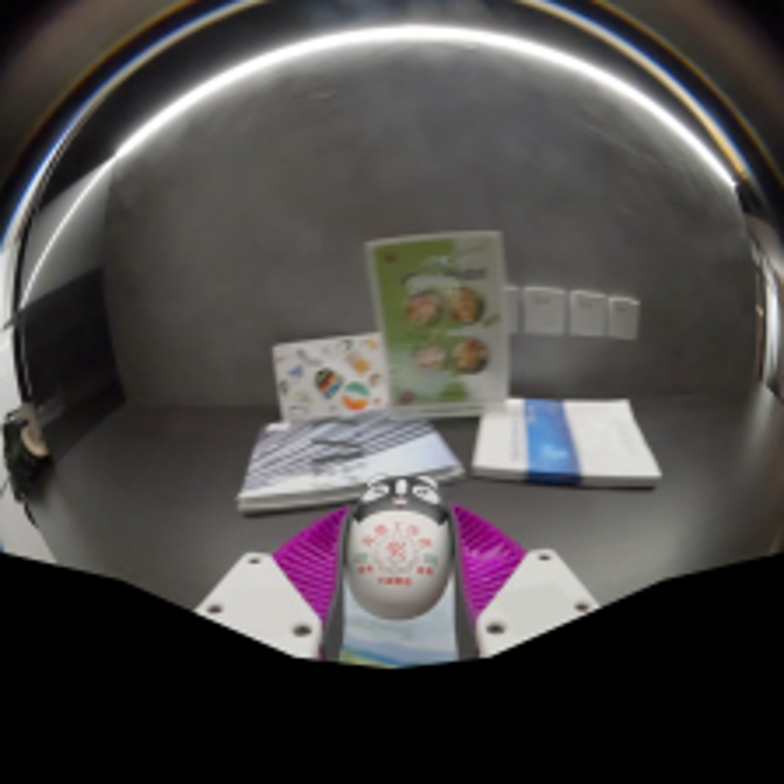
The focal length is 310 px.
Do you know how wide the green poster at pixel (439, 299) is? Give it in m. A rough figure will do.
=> I'd estimate 0.21 metres.
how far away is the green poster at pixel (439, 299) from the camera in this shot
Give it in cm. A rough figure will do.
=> Approximately 47 centimetres.
